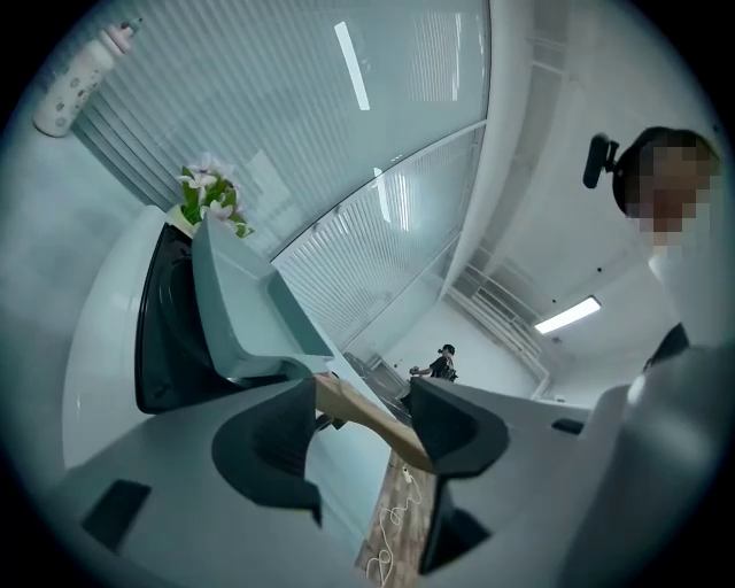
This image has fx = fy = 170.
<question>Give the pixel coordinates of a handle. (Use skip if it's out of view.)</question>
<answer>368,418</answer>
